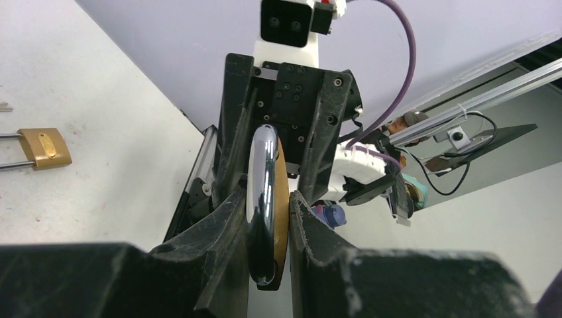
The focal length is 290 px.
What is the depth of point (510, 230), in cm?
213.6
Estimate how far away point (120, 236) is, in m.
0.441
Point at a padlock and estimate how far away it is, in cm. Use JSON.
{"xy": [42, 142], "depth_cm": 38.4}
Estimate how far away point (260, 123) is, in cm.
24.7
